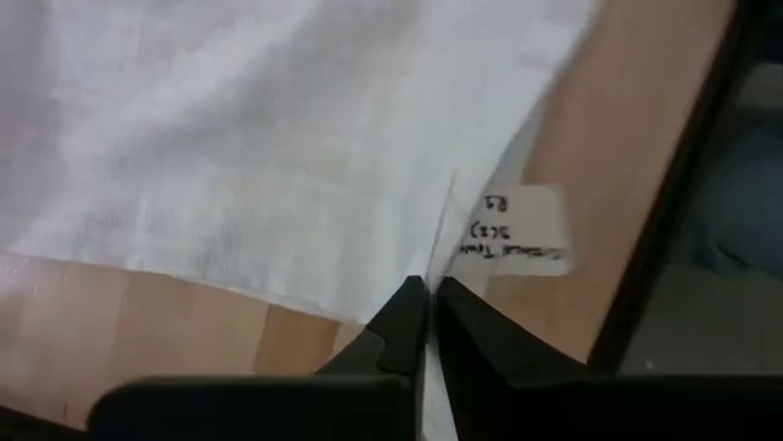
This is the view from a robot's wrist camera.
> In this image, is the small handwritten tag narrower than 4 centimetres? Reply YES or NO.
NO
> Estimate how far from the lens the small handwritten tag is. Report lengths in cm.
approximately 23.4 centimetres
